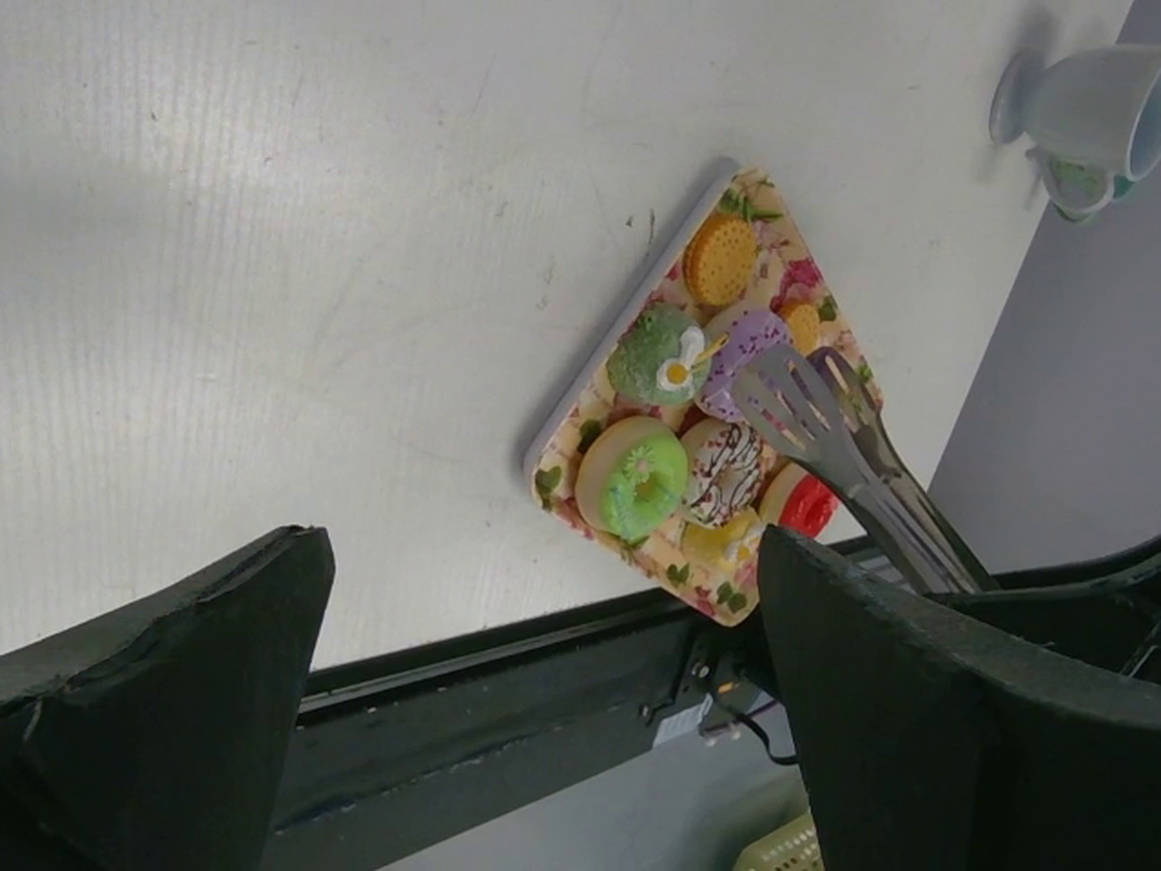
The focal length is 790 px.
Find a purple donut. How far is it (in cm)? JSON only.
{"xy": [757, 331], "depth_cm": 43.6}
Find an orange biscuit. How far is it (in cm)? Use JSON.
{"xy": [719, 253], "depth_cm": 42.1}
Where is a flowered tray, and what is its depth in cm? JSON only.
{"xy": [719, 590], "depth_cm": 59.2}
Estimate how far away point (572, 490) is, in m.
0.44
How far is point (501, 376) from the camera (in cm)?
38.1
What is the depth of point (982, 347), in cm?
72.7
